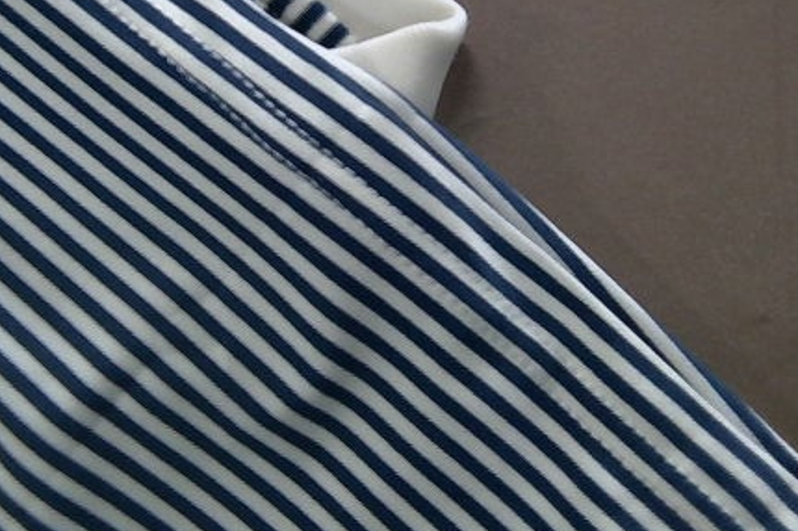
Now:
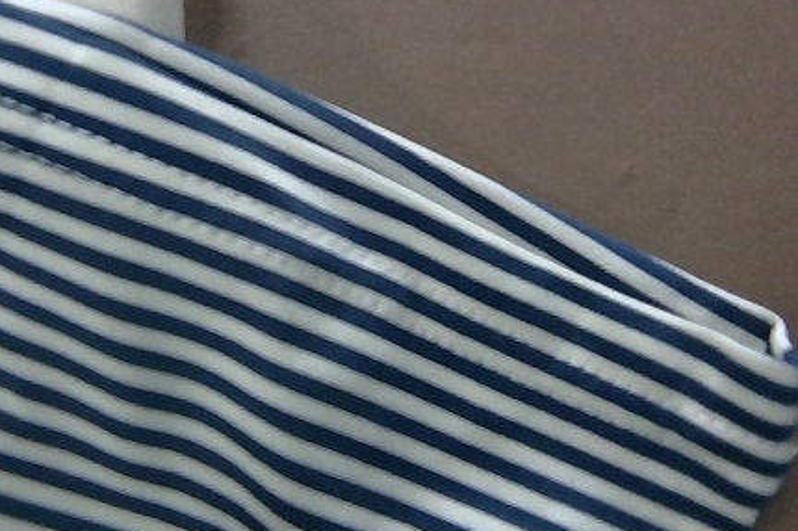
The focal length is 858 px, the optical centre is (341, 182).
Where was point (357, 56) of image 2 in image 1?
[567, 157]
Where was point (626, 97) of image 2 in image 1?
[780, 253]
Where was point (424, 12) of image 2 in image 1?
[632, 136]
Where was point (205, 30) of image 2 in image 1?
[451, 102]
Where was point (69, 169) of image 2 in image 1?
[331, 196]
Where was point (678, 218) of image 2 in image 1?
[794, 364]
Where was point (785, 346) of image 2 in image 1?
out of view
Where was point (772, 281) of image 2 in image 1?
out of view
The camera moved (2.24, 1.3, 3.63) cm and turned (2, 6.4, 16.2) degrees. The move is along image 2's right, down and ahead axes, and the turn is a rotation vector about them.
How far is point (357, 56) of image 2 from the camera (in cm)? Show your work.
Match in image 1: (567, 157)
Lens distortion: small
Corrected for the turn = (567, 157) rotated by (-2, -6.4, -16.2) degrees = (457, 139)
Disparity in x = 457 - 357 = 100 px
Pixels from centre = 457 - 341 = 116 px
Depth = (focal length × move right - pixels from centre × move ahead) / disparity = (858 × 2.24 - 116 × 3.63) / 100 = (1921.92 - 421.08) / 100 = 1500.84 / 100 = 15.0 cm
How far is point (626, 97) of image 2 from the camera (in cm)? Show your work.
Match in image 1: (780, 253)
Lens distortion: small
Corrected for the turn = (780, 253) rotated by (-2, -6.4, -16.2) degrees = (673, 172)
Disparity in y = 172 - 97 = 75 px
Pixels from centre = 172 - 182 = -10 px
Depth = (focal length × move down - pixels from centre × move ahead) / disparity = (858 × 1.3 - (-10) × 3.63) / 75 = (1115.4 - (-36.3)) / 75 = 1151.7 / 75 = 15.4 cm
